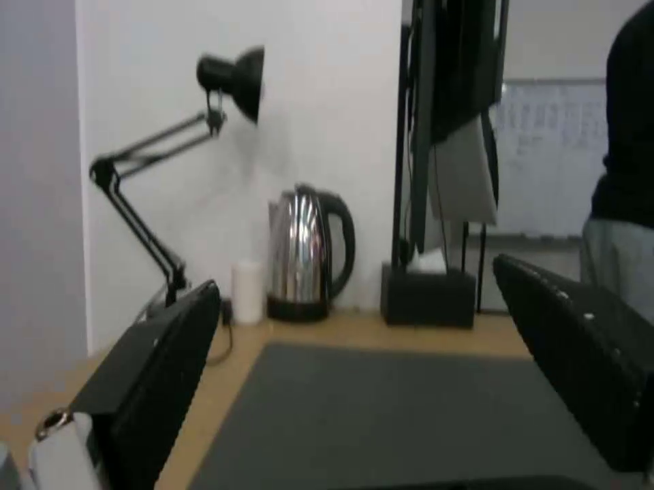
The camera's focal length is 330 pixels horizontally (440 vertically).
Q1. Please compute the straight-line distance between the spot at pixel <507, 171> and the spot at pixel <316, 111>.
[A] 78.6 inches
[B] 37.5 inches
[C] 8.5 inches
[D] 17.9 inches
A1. A

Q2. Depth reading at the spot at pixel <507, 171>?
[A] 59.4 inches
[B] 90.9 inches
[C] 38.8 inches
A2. B

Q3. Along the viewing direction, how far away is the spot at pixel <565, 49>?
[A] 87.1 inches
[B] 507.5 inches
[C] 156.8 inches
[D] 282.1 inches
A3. A

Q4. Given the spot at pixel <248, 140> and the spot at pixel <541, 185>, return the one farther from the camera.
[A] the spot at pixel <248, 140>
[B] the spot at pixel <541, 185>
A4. B

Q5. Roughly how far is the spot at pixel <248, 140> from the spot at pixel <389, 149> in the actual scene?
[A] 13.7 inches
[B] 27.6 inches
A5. A

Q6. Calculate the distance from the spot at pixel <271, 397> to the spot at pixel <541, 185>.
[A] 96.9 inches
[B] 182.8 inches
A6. A

